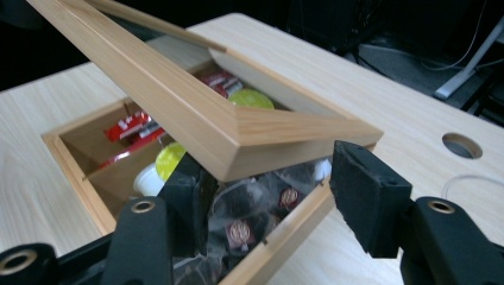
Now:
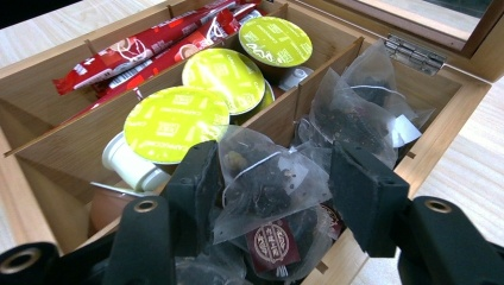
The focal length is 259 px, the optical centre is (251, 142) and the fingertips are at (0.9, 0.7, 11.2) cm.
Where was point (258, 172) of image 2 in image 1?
[234, 193]
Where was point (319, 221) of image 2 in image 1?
[268, 222]
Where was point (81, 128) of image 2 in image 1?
[125, 164]
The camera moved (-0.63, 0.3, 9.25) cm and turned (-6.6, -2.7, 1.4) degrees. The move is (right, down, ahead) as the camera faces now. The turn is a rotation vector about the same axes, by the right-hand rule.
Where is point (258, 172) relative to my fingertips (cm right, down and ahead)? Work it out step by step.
In image 1: (234, 193)
Lens distortion: small
Corrected for the turn = (234, 193) rotated by (6.6, 2.7, -1.4) degrees = (247, 163)
Disparity in x = 247 - 258 = -11 px
Pixels from centre = 247 - 251 = -4 px
Depth = (focal length × move right - pixels from centre × move ahead) / disparity = (259 × (-0.63) - (-4) × 9.25) / (-11) = (-163.17 - (-37)) / (-11) = -126.17 / (-11) = 11.5 cm
Right of the camera = (x - centre x) × depth / focal length = (258 - 251) × 11.5 / 259 = 0.3 cm
Down from the camera = (y - centre y) × depth / focal length = (172 - 142) × 11.5 / 259 = 1.3 cm
Offset = (right, down, depth) - fingertips = (0.3, 1.3, 11.5) - (0.9, 0.7, 11.2) = (-0.6, 0.6, 0.3) cm
Would closing now pinch that exact spot? yes
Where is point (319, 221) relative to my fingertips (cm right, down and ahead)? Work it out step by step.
In image 1: (268, 222)
Lens distortion: small
Corrected for the turn = (268, 222) rotated by (6.6, 2.7, -1.4) degrees = (281, 190)
Disparity in x = 281 - 319 = -38 px
Pixels from centre = 281 - 251 = 30 px
Depth = (focal length × move right - pixels from centre × move ahead) / disparity = (259 × (-0.63) - 30 × 9.25) / (-38) = (-163.17 - 277.5) / (-38) = -440.67 / (-38) = 11.6 cm
Right of the camera = (x - centre x) × depth / focal length = (319 - 251) × 11.6 / 259 = 3.0 cm
Down from the camera = (y - centre y) × depth / focal length = (221 - 142) × 11.6 / 259 = 3.5 cm
Offset = (right, down, depth) - fingertips = (3.0, 3.5, 11.6) - (0.9, 0.7, 11.2) = (2.1, 2.8, 0.4) cm
Would closing now pinch that exact spot? no
